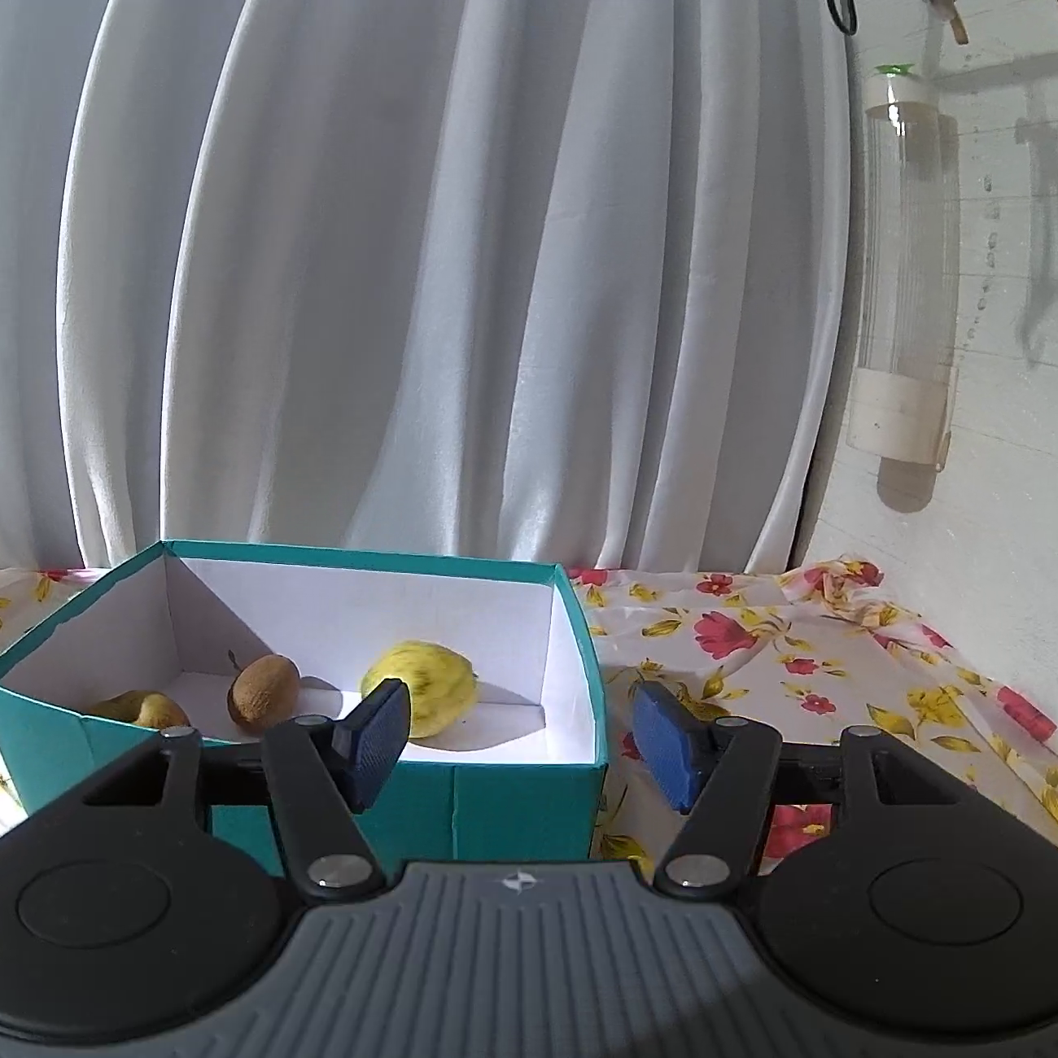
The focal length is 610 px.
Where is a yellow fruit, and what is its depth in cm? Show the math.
Location: (436, 674)
Opposite edges: (386, 652), (459, 716)
Span in pixels = √((459 − 386)² + (716 − 652)²) = 97 px
Physical span ≈ 6.1 cm
Depth = focal length × physical span / span in pixels = 610 × 6.1 / 97 = 38.4 cm
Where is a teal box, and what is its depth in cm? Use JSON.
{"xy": [509, 784], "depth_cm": 19.9}
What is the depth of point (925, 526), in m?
0.517
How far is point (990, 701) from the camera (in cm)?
40.2
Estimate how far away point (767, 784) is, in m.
0.072
